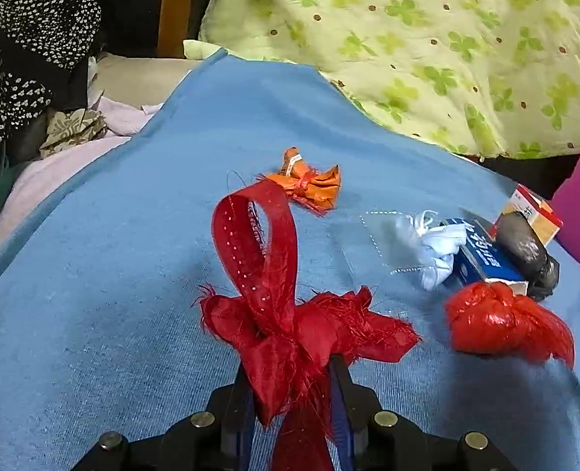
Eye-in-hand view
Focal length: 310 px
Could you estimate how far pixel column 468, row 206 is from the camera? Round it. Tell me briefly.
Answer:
It's about 37 cm away.
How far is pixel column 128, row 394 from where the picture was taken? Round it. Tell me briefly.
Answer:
Roughly 13 cm.
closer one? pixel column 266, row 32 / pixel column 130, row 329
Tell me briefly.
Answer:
Pretty sure it's pixel column 130, row 329.
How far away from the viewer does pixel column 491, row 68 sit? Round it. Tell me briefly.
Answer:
Depth: 65 cm.
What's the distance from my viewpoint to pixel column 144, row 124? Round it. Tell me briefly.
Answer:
Roughly 42 cm from the viewpoint.
